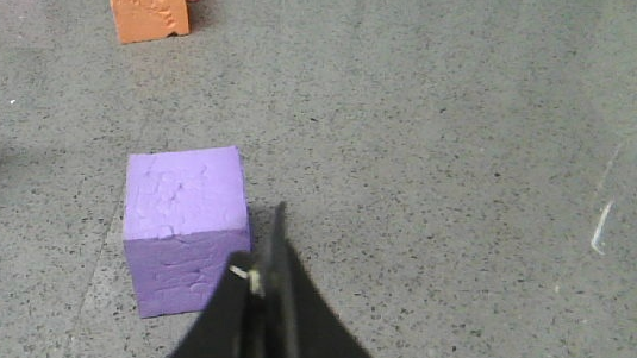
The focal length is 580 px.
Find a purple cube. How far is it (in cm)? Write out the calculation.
Location: (186, 219)
Opposite edges: (177, 152), (195, 310)
Span in pixels = sqrt((195 - 177)**2 + (310 - 152)**2) = 159 px
True span ~ 8.2 cm
Depth = focal length * true span / span in pixels = 580 * 8.2 / 159 = 29.9 cm
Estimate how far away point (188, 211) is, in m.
0.278
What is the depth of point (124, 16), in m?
0.505
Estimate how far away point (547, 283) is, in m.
0.308
